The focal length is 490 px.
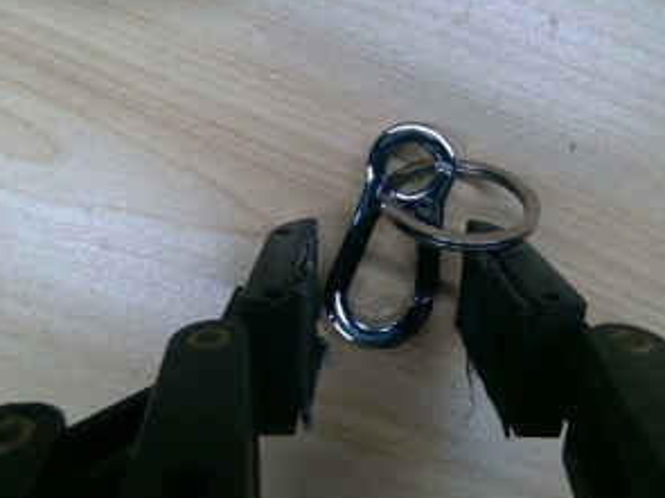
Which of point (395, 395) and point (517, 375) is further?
point (395, 395)

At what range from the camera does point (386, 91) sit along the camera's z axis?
4.08 inches

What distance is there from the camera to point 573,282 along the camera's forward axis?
0.110 m

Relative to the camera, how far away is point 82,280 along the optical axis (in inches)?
4.32

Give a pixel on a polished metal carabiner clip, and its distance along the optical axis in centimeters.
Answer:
(386, 253), 10.9 centimeters

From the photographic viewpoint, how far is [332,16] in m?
0.101

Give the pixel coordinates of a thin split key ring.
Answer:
(465,206)

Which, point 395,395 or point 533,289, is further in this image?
point 395,395

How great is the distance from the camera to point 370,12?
0.332 feet

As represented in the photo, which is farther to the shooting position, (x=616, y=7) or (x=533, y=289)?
(x=616, y=7)

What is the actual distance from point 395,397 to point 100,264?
0.073m

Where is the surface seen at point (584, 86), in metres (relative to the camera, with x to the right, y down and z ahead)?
(0.055, -0.035, 0.103)

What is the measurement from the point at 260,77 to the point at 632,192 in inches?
3.37

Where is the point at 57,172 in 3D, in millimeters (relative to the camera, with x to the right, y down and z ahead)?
(-59, -16, 106)

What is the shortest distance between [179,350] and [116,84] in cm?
6.5

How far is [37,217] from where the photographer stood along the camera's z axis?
0.108 m

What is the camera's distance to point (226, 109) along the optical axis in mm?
104

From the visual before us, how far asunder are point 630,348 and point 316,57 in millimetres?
79

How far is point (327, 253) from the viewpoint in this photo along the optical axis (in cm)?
10.9
